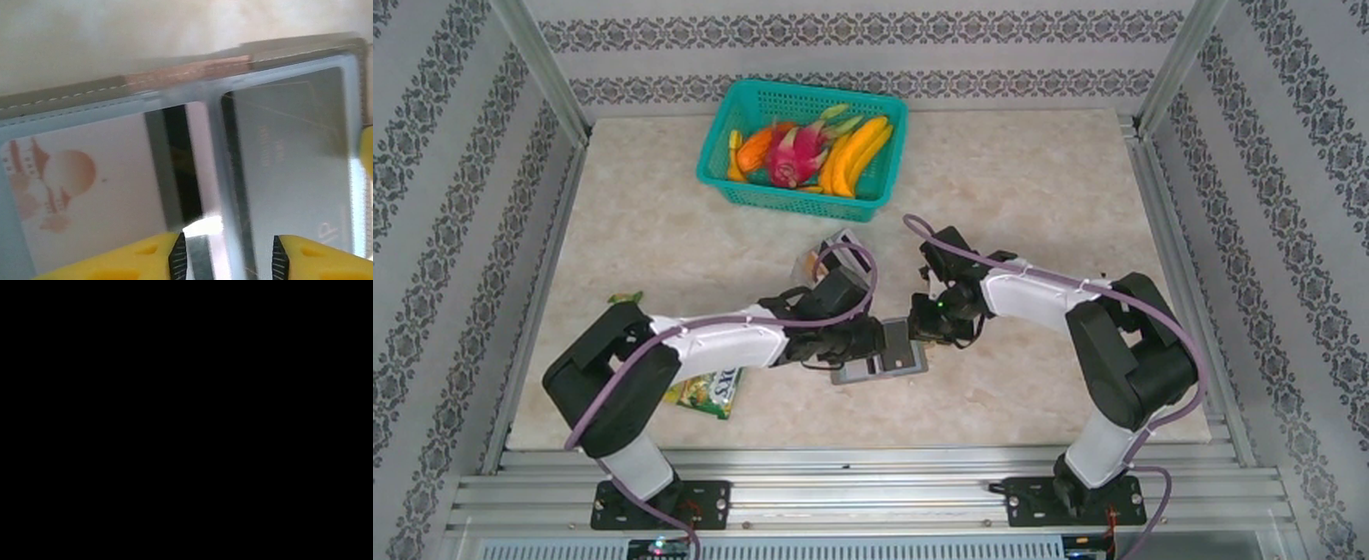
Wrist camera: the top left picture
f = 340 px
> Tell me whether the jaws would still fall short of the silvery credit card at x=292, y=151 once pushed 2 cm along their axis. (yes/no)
yes
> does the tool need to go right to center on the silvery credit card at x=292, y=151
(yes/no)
yes
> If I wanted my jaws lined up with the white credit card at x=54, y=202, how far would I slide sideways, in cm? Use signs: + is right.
-4.6
